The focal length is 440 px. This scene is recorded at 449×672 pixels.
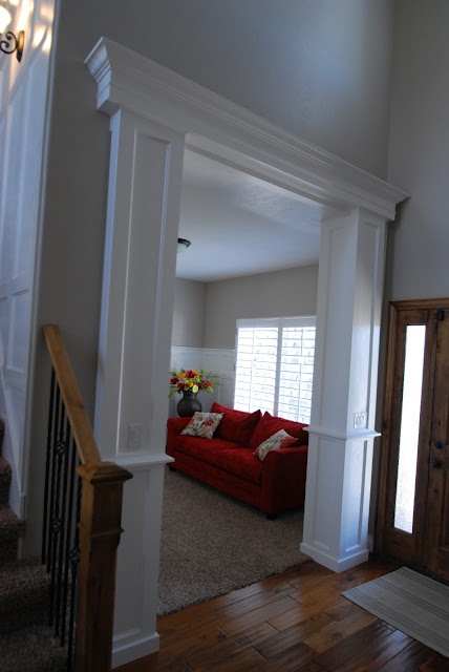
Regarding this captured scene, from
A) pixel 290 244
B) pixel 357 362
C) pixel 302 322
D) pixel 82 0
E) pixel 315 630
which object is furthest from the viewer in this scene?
pixel 302 322

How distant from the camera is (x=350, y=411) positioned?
10.4ft

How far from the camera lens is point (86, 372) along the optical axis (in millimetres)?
2008

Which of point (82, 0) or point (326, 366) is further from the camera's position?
point (326, 366)

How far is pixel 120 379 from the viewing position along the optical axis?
2.03m

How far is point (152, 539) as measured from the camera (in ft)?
6.95

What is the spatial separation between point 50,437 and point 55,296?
606 mm

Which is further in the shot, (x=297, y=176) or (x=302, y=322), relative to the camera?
(x=302, y=322)

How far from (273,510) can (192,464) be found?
1.34 metres

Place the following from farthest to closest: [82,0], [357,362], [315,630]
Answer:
[357,362] > [315,630] > [82,0]

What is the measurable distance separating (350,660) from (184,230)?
355cm

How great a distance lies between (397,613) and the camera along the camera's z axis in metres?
2.62

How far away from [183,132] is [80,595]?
2.03 meters

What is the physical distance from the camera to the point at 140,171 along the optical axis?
2072mm

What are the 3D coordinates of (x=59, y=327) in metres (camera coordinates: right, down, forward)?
(-0.73, -0.04, 1.94)

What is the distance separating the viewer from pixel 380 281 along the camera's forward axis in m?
3.38

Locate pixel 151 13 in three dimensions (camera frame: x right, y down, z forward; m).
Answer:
(-0.36, -1.60, 2.17)

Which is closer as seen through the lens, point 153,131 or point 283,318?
point 153,131

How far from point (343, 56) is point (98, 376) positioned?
2.85m

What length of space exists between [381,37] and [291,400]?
388 cm

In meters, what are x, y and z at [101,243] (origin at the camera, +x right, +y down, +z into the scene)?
(-0.57, -0.43, 2.04)

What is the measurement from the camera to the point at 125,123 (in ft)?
6.59

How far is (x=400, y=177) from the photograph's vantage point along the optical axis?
3.46 metres
